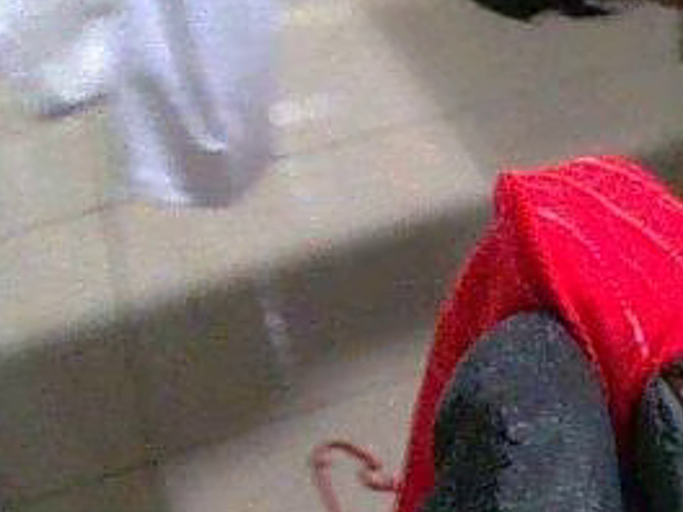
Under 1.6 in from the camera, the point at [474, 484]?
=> No
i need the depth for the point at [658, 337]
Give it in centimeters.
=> Maybe 7.7 cm.
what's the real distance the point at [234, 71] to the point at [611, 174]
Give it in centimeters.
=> That's roughly 55.2 cm.
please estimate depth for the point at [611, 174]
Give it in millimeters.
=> It's about 94 mm away.
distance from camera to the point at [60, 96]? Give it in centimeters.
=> It's roughly 62.7 cm from the lens.
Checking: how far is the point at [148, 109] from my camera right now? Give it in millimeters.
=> Estimated at 644 mm.
